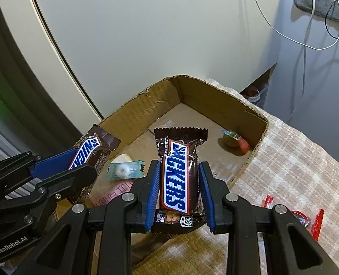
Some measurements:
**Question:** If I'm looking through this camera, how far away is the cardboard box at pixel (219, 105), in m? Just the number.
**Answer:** 0.22

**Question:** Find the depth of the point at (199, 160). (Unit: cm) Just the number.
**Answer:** 22

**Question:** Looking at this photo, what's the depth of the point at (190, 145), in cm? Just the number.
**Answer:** 12

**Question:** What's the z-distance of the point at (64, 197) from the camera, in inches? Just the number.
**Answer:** 4

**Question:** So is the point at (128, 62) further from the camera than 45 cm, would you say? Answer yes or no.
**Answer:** no

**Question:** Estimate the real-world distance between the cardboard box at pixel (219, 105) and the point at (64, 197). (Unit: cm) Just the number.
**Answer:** 21

